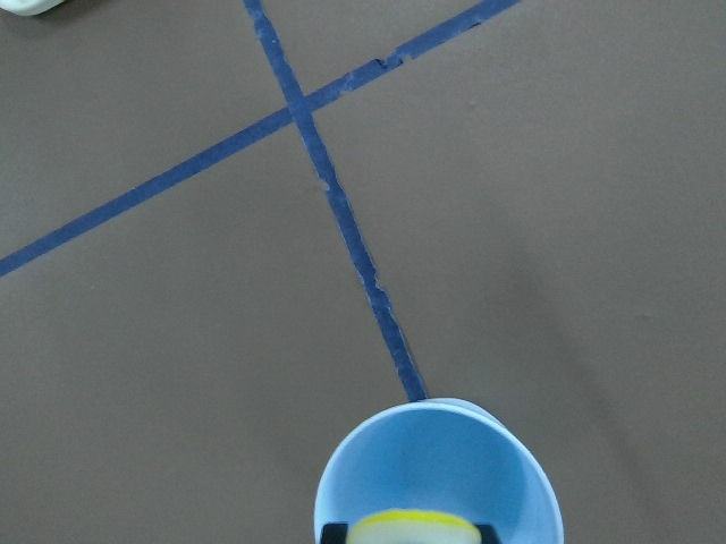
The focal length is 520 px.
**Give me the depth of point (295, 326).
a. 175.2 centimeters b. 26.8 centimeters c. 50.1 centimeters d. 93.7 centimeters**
b

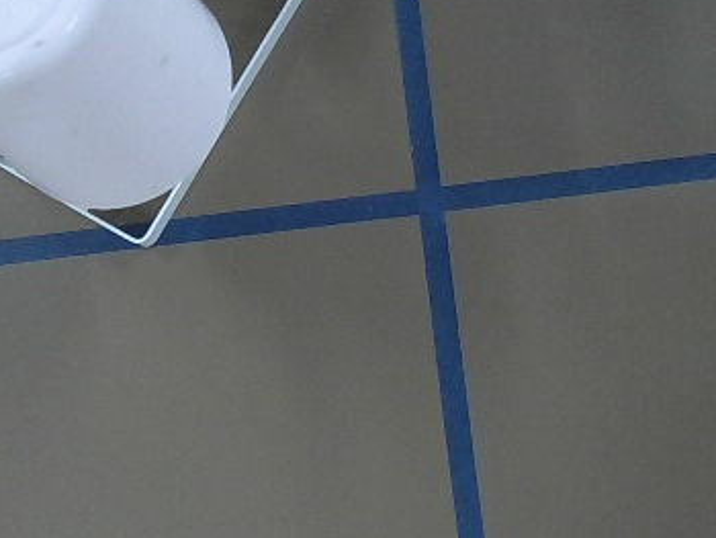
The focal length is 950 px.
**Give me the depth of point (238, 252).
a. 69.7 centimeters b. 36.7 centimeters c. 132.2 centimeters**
b

